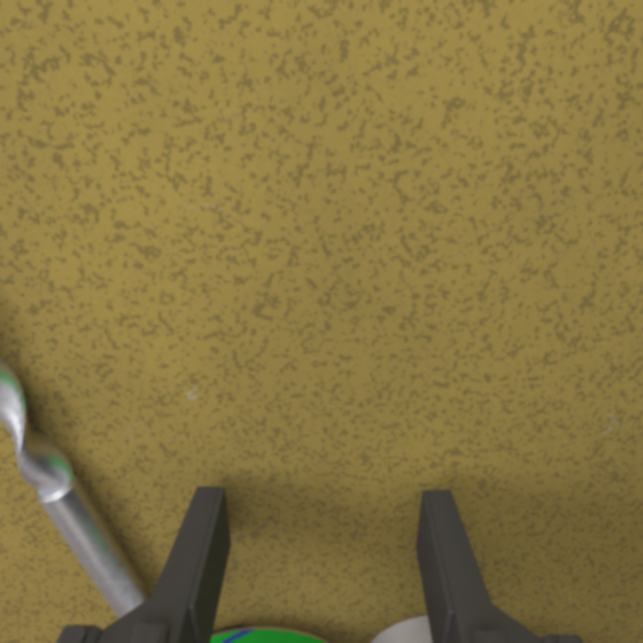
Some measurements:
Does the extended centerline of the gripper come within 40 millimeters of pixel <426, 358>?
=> no
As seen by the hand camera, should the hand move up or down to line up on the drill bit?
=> up
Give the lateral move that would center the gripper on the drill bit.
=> 74 millimeters to the left
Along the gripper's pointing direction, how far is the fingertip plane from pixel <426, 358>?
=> 8 millimeters
